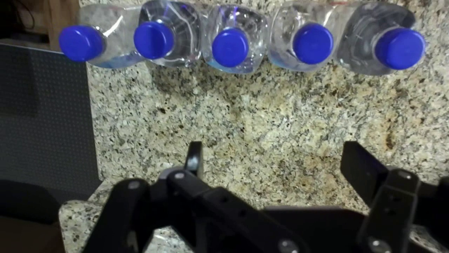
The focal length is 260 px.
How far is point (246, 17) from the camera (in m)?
0.244
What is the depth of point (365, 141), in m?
0.425
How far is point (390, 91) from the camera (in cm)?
38.6
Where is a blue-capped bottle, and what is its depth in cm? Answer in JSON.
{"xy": [167, 34], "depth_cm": 21.3}
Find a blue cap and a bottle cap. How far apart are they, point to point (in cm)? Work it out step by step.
Blue cap: pixel (400, 47), depth ~ 19.4 cm
Bottle cap: pixel (153, 35), depth ~ 21.1 cm
Difference across the image ~ 19.2 cm
Depth difference = 21.1 - 19.4 = 1.7 cm
Straight-line distance = sqrt(difference across the image**2 + depth difference**2) = sqrt(19.2**2 + 1.7**2) = 19.3 cm
